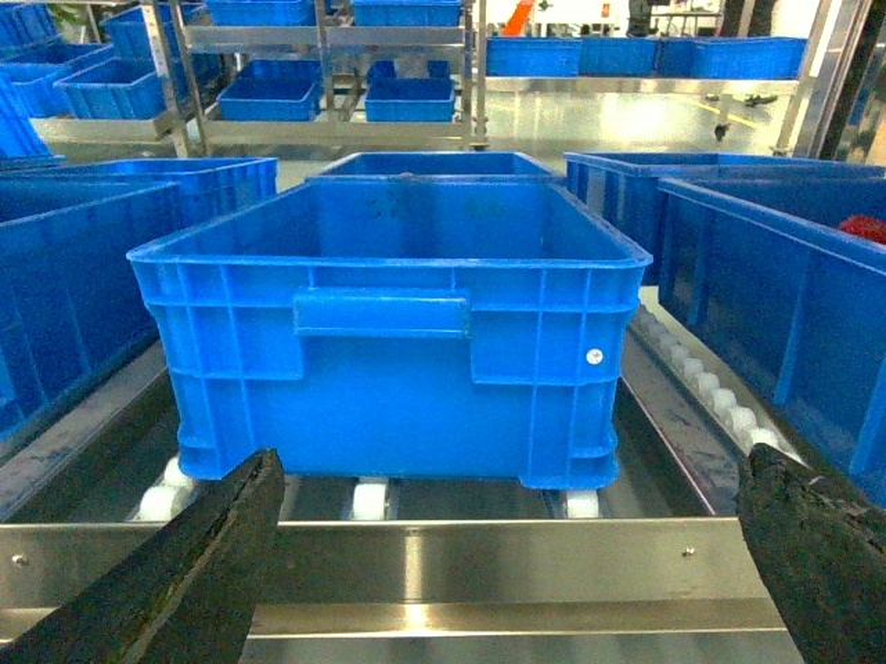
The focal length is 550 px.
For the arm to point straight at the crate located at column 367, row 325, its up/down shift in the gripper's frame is 8.3 cm down.
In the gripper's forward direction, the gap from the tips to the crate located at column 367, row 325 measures 20.5 cm.
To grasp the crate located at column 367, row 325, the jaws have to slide left.
